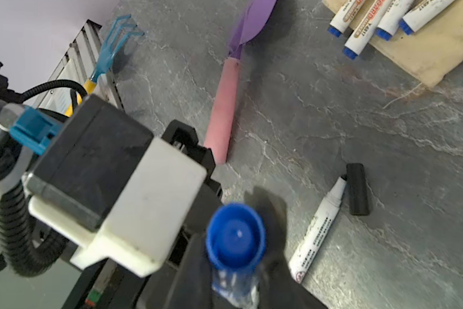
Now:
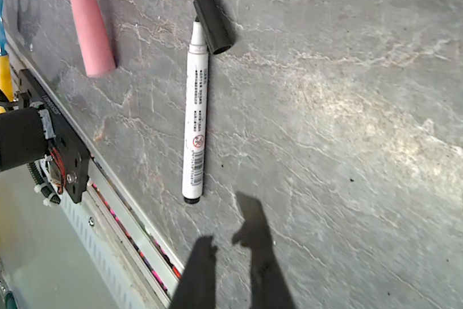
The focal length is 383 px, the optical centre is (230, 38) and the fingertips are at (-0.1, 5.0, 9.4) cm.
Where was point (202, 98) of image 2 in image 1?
[320, 242]
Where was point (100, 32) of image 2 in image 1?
[228, 129]
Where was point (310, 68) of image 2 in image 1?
[443, 276]
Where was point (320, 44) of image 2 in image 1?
[461, 262]
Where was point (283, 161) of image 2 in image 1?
out of view
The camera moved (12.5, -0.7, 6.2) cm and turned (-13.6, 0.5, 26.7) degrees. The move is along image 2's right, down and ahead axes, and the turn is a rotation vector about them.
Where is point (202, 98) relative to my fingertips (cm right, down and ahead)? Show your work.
Same point in image 1: (320, 242)
Lens distortion: small
With the camera's turn undone = (320, 242) rotated by (13.6, -0.5, -26.7) degrees = (366, 85)
Disparity in x = 366 - 202 = 164 px
Pixels from centre = 366 - 230 = 136 px
Depth = (focal length * move right - pixels from centre * move ahead) / disparity = (383 * 12.5 - 136 * 6.2) / 164 = (4787.5 - 843.2) / 164 = 3944.3 / 164 = 24.1 cm
Right of the camera: about -1.8 cm
Down from the camera: about 3.5 cm
Offset = (right, down, depth) - fingertips = (-1.8, 3.5, 24.1) - (-0.1, 5.0, 9.4) = (-1.7, -1.5, 14.7) cm
Between the fingers? no
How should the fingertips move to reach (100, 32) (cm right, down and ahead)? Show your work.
Same point in image 1: (228, 129)
Lens distortion: small
With the camera's turn undone = (228, 129) rotated by (13.6, -0.5, -26.7) degrees = (244, 32)
Disparity in x = 244 - 100 = 144 px
Pixels from centre = 244 - 230 = 14 px
Depth = (focal length * move right - pixels from centre * move ahead) / disparity = (383 * 12.5 - 14 * 6.2) / 144 = (4787.5 - 86.8) / 144 = 4700.7 / 144 = 32.6 cm
Right of the camera = (x - centre x) * depth / focal length = (100 - 230) * 32.6 / 383 = -11.1 cm
Down from the camera = (y - centre y) * depth / focal length = (32 - 38) * 32.6 / 383 = -0.5 cm
Offset = (right, down, depth) - fingertips = (-11.1, -0.5, 32.6) - (-0.1, 5.0, 9.4) = (-11.0, -5.5, 23.2) cm
Between the fingers? no
